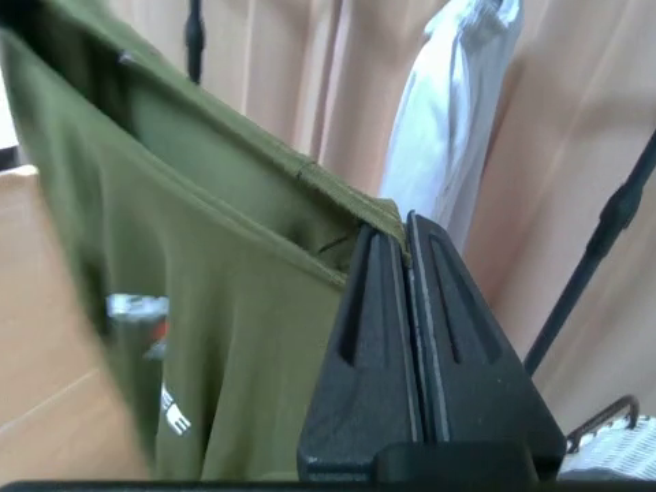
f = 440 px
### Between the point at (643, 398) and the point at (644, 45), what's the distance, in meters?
About 0.704 meters

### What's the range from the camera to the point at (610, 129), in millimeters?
About 729 millimeters

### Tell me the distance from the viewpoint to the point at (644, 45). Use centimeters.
About 65.5 centimeters

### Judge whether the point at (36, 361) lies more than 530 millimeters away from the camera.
Yes

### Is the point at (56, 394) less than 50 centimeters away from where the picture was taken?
No

